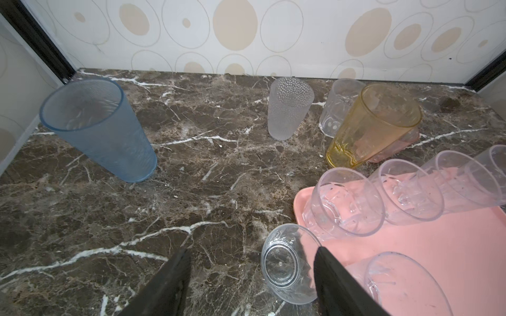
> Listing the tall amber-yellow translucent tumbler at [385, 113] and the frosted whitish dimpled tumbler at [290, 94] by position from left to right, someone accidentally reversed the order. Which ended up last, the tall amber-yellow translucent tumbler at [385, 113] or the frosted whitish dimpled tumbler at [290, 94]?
the frosted whitish dimpled tumbler
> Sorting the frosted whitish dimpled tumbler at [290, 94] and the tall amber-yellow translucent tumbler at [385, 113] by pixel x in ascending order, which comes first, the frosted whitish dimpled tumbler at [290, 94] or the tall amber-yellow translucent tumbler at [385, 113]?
the frosted whitish dimpled tumbler
